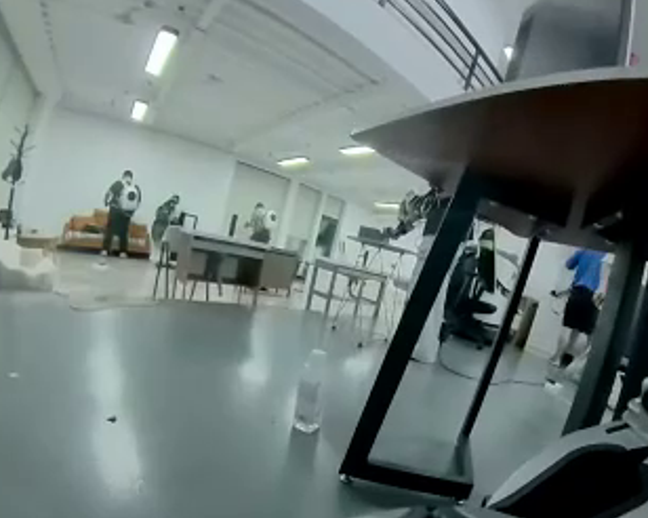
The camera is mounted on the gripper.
(1) distance camera the point at (394, 483)
I need it in cm. Digits only.
Solution: 62.0
(2) Which has the larger depth value, the point at (251, 449) or the point at (543, 226)?
Solution: point at (251, 449)
(3) What's the camera depth reading for the point at (613, 112)? I need it in cm. Digits only.
Solution: 26.3
(4) Tell me if the point at (434, 407) is farther away than the point at (144, 447).
Solution: Yes
